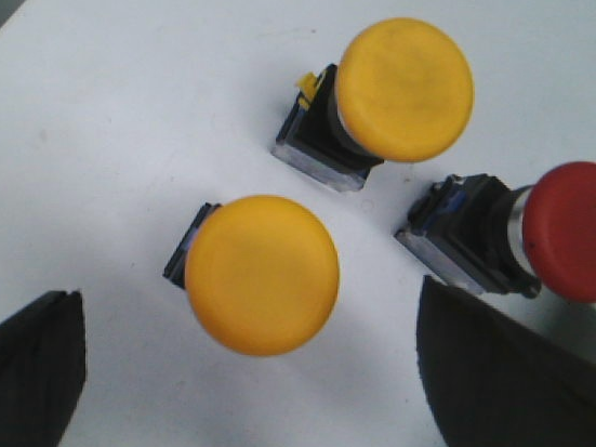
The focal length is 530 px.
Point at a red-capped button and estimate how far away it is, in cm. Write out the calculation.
Position in the image: (558, 227)
Edge pixels: (559, 167), (559, 293)
Size in the image = 293 - 167 = 126 px
Physical size: about 3.5 cm
Depth = focal length * physical size / size in the image = 530 * 3.5 / 126 = 14.7 cm
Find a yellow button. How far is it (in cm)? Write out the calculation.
Position in the image: (263, 262)
Edge pixels: (261, 196), (261, 354)
Size in the image = 354 - 196 = 158 px
Physical size: about 3.8 cm
Depth = focal length * physical size / size in the image = 530 * 3.8 / 158 = 12.7 cm
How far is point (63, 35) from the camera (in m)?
0.199
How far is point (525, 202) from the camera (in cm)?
15.1
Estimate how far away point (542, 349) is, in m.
0.085
